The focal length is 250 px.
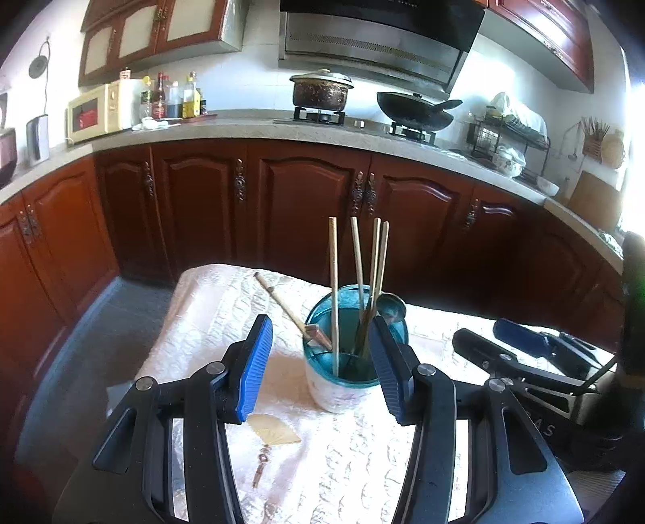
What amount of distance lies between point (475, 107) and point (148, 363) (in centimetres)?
163.5

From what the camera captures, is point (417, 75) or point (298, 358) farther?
point (417, 75)

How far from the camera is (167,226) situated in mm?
878

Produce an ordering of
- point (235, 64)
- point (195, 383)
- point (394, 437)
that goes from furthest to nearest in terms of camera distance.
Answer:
point (235, 64), point (394, 437), point (195, 383)

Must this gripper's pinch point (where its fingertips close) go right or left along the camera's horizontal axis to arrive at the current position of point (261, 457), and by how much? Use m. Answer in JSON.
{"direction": "left", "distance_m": 0.069}

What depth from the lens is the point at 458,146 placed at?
3.653 ft

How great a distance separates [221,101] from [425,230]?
118.7 centimetres

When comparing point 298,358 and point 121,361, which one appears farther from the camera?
point 121,361

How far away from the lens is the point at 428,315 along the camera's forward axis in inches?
15.49

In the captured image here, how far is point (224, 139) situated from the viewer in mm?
687

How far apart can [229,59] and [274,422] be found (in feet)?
4.84

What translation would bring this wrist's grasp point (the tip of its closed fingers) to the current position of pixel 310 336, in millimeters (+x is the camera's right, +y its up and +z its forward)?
(-8, -36, 106)

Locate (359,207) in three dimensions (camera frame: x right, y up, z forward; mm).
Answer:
(135, 188, 807)

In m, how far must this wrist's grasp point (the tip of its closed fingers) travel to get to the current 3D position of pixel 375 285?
0.17

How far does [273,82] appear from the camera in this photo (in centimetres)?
99.6

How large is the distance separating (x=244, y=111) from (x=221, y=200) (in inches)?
24.45

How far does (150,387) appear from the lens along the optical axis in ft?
0.20

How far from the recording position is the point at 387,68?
2.939 feet

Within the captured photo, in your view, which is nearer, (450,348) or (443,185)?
(450,348)

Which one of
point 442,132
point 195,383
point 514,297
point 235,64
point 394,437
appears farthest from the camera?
point 442,132

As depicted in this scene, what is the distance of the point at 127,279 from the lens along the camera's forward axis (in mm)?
1067

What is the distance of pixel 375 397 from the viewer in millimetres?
313

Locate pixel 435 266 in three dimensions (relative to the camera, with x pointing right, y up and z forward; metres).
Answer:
(0.464, -0.010, 0.916)

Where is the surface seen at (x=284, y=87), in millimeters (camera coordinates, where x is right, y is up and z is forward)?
(-174, 883, 1012)

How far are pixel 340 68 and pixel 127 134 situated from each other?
1.00m

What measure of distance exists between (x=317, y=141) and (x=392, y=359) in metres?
0.71

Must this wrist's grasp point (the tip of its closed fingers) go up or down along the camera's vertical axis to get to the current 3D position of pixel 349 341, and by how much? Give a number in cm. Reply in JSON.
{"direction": "down", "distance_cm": 6.4}
